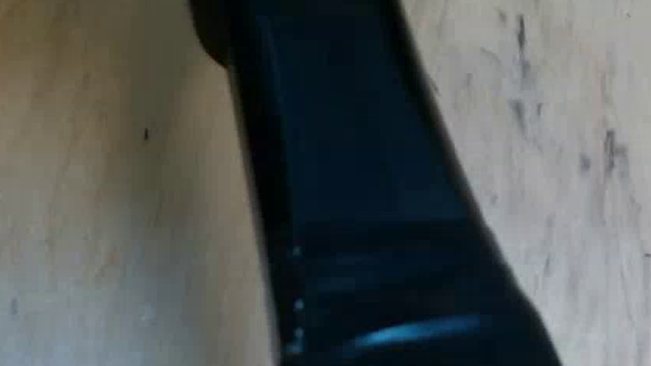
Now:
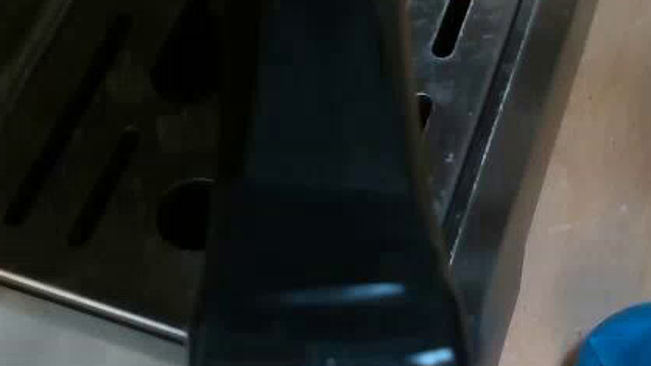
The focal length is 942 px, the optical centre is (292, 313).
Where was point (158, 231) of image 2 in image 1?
out of view
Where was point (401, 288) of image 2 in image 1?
moved
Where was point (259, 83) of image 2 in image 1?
moved
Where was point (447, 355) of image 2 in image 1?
moved
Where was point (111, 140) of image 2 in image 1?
out of view
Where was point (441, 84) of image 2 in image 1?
out of view
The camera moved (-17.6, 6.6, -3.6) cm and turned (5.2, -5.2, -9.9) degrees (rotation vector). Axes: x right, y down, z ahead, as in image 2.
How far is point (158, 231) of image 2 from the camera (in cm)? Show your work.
Match in image 1: out of view, so can't triangulate
Depth by eye ≈ 21.5 cm
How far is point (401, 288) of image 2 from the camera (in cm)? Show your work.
Match in image 1: it moved, so can't triangulate
Depth by eye ≈ 8.9 cm
